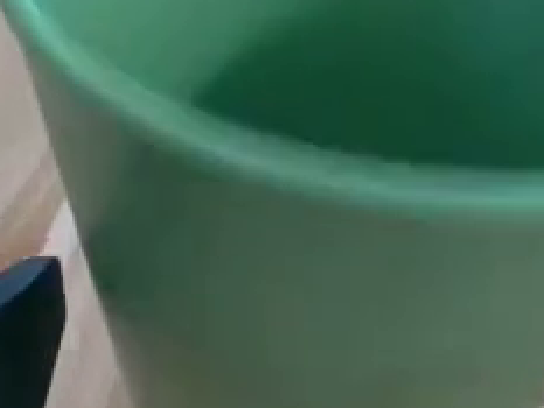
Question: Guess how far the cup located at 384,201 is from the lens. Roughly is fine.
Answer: 2in

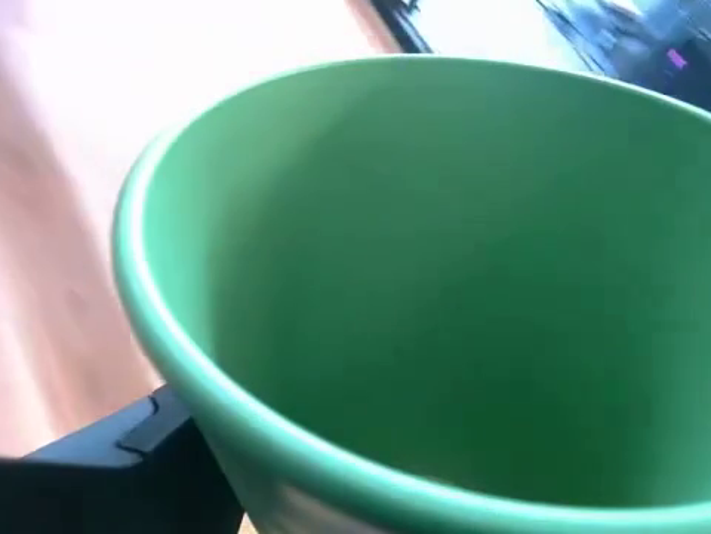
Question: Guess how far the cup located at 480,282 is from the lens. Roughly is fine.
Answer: 4in

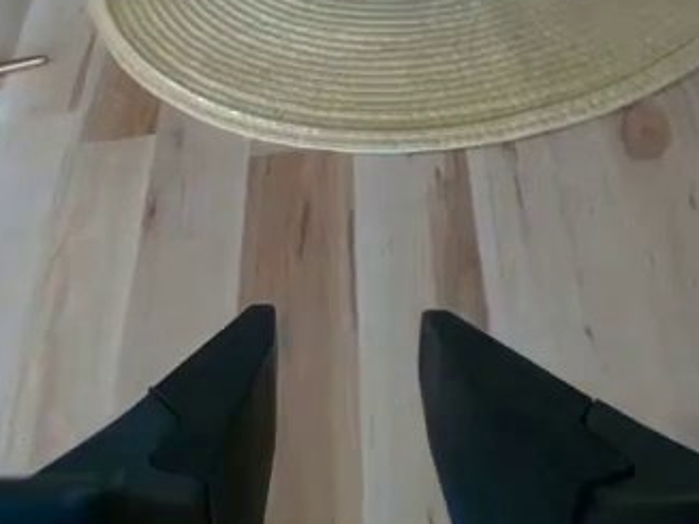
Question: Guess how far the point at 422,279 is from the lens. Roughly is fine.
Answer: 10in

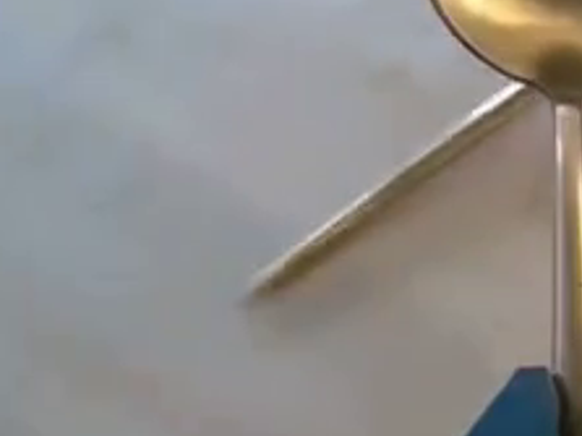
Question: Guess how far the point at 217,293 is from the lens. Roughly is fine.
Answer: 10in

